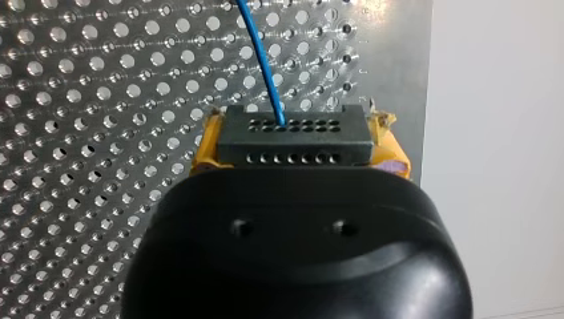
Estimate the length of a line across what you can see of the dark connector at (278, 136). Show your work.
True size ≈ 4.2 cm
Opposite edges: (220, 136), (370, 136)
Size in pixels = 370 - 220 = 150 px
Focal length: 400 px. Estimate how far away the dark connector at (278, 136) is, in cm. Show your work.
Distance from the camera = focal length · true size / size in pixels = 400 · 4.2 / 150 = 11.2 cm
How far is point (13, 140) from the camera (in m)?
0.280
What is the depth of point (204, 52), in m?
0.273
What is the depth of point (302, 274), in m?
0.061
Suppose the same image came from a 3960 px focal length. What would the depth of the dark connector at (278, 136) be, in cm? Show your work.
Distance from the camera = focal length · true size / size in pixels = 3960 · 4.2 / 150 = 110.9 cm
